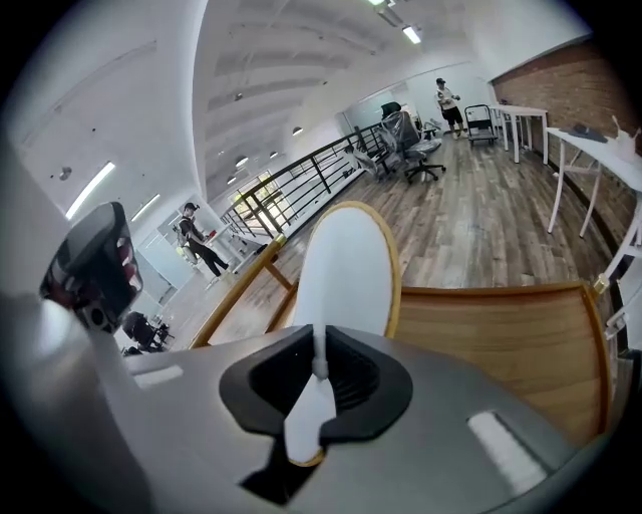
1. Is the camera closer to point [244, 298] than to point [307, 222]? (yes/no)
yes
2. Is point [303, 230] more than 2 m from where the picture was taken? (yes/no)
yes
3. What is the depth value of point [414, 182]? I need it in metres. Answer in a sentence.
Relative to the camera, point [414, 182] sits at a depth of 1.95 m.
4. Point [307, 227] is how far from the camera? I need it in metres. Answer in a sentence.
The camera is separated from point [307, 227] by 2.57 m.
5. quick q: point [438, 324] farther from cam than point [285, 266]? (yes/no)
no
